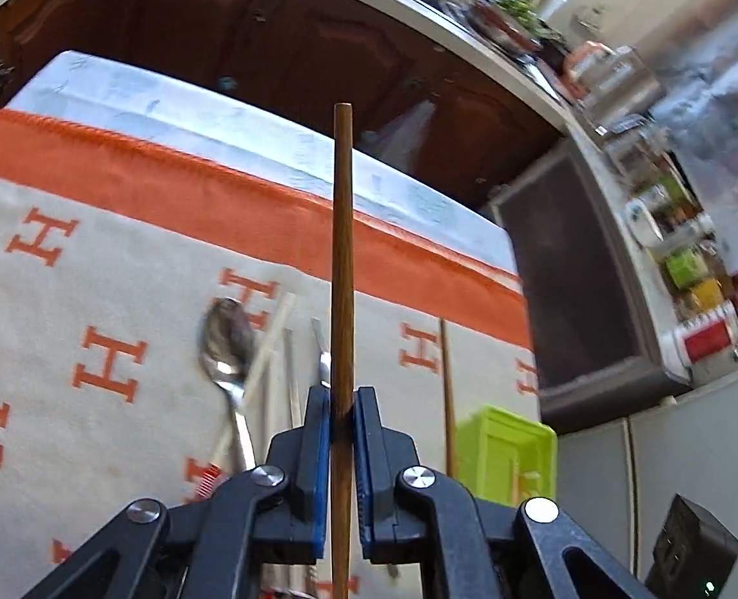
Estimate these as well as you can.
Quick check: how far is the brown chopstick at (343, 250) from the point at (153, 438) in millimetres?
~195 millimeters
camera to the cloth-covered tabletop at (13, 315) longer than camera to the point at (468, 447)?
nope
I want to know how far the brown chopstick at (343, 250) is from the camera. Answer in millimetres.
~107 millimeters
